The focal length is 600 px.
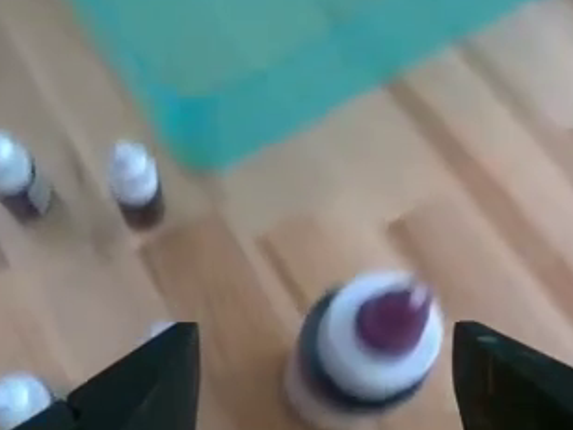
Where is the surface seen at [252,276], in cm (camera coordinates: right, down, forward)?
(-1.4, 2.5, 24.2)

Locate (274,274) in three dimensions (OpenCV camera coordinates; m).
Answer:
(-0.005, 0.024, 0.243)

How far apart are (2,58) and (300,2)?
0.466 feet

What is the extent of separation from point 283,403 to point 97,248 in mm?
96

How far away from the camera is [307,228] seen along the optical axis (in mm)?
252

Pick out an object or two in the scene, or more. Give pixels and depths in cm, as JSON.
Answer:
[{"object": "purple-capped bottle", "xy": [363, 349], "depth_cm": 13.3}]

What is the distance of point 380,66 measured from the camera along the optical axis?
0.263m

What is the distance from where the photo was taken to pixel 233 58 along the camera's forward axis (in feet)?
0.929

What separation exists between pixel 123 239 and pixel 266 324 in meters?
0.068

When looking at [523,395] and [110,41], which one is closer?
[523,395]

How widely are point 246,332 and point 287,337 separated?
0.053ft

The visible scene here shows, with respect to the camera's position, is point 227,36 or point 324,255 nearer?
point 324,255

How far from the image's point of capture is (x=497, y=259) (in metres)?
0.253

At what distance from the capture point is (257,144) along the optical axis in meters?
0.256

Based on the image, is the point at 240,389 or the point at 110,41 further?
the point at 110,41

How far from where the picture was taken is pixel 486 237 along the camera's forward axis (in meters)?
0.257

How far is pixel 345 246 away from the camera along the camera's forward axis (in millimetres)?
250

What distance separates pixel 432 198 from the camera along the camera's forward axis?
262 millimetres
